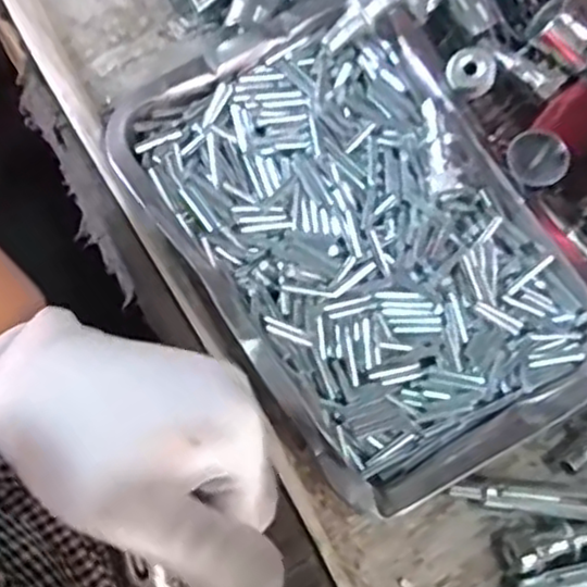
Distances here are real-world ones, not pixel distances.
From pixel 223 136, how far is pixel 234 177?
0.023 m

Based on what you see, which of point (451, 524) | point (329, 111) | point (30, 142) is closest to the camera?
point (451, 524)

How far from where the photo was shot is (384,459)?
1.216 ft

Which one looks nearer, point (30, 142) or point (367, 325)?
point (367, 325)

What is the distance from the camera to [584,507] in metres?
0.377

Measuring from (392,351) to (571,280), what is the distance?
0.098m

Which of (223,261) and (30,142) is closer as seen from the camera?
(223,261)

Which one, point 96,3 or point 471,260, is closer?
point 471,260

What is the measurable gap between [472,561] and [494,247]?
0.162m

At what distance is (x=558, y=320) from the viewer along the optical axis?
0.410 metres

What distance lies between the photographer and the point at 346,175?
1.369 feet

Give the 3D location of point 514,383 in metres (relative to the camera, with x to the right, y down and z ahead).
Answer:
(0.109, 0.047, 0.395)

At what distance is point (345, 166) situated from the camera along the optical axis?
42.0 centimetres

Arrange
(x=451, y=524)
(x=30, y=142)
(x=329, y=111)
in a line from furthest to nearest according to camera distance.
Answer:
1. (x=30, y=142)
2. (x=329, y=111)
3. (x=451, y=524)

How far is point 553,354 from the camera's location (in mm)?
408

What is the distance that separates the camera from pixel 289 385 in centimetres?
36.1

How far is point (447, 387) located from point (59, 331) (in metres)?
0.217

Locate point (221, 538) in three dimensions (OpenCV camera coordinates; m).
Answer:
(-0.021, 0.073, 0.213)

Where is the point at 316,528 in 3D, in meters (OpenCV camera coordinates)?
(0.011, 0.117, 0.361)

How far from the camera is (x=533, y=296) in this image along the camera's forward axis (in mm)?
414

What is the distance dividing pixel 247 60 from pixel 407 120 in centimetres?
9.3

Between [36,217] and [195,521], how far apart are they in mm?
429

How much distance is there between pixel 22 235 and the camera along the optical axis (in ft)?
1.907
